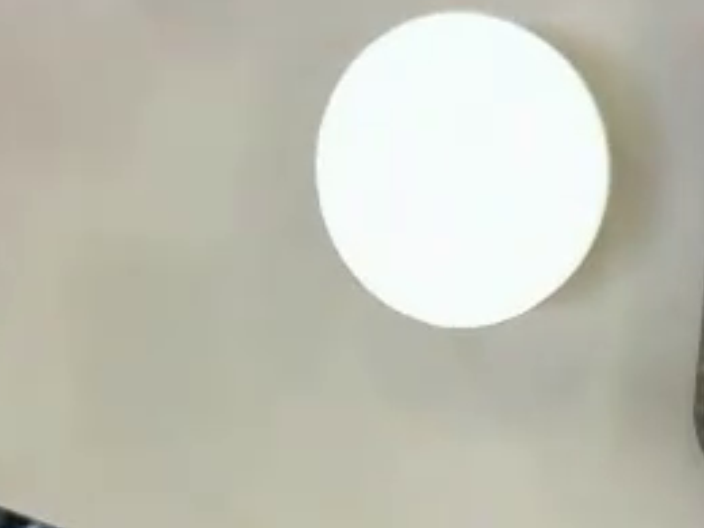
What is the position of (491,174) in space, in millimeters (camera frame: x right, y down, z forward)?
(48, -31, 340)

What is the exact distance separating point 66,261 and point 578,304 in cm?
28.7

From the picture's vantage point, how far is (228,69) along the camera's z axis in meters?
0.453

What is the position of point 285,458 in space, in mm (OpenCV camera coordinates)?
(-32, 93, 463)

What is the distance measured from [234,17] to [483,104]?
160 mm

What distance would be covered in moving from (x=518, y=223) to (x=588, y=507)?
0.130 metres

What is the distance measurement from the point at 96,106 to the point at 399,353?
8.29 inches

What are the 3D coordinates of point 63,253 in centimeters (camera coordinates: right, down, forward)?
(-15.9, -0.7, 52.7)

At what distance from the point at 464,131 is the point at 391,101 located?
3.1 centimetres

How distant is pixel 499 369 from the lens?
1.310 feet

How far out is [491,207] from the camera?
0.341 meters

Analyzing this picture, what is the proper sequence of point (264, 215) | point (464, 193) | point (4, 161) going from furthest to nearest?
point (4, 161) > point (264, 215) > point (464, 193)

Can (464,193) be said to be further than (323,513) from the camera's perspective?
No

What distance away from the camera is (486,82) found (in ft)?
1.105

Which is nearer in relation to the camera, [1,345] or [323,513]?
[323,513]

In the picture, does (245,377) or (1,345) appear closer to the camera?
(245,377)

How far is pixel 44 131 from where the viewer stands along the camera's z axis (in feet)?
1.717

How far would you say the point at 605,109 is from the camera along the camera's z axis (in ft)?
1.188

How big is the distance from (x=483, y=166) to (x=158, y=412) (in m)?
0.246

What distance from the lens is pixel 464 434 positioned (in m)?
0.411

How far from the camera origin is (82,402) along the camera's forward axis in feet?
1.747

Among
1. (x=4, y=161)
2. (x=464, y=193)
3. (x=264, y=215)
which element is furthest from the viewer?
(x=4, y=161)

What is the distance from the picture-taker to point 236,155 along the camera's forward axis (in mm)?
457
